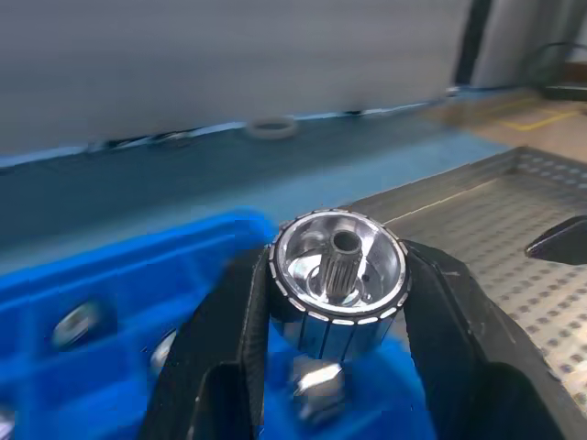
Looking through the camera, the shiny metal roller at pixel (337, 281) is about 9 centimetres away.
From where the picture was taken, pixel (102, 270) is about 24 centimetres away.
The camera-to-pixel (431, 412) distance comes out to 7 centimetres.
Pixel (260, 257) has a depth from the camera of 9 centimetres.
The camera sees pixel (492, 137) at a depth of 63 centimetres.
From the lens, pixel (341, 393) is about 19 centimetres away.
